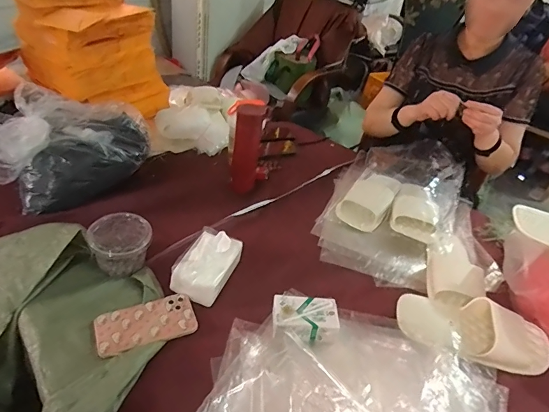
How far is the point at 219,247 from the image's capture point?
2.205 ft

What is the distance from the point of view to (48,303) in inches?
24.35

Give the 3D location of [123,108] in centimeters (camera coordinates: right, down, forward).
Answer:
(-35.6, -22.9, 86.2)

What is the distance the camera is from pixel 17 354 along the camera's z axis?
0.62 m

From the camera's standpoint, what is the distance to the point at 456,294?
0.77 metres

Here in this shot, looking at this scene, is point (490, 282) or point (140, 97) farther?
point (140, 97)

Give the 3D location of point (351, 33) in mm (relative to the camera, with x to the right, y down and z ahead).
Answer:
(348, -788, 1774)

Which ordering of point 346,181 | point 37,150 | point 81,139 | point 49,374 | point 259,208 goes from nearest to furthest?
point 49,374
point 37,150
point 81,139
point 259,208
point 346,181

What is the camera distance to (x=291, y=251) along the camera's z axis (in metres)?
0.81

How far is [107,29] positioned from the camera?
3.108ft

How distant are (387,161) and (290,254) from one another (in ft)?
1.36

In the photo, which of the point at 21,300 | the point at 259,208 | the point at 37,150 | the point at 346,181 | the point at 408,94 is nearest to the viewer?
the point at 21,300

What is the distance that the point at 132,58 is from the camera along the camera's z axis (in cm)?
104.5

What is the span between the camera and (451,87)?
1112 mm

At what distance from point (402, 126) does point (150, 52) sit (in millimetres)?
747

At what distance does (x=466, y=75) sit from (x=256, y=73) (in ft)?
3.43

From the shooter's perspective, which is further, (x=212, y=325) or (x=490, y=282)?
(x=490, y=282)

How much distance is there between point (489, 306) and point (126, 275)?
648 mm

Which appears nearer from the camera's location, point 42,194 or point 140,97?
point 42,194

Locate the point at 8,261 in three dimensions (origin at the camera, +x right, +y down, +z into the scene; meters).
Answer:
(-0.481, 0.100, 0.644)

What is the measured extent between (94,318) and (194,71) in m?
1.78

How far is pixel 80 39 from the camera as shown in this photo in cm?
89.9

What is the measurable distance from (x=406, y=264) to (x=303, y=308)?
293 mm
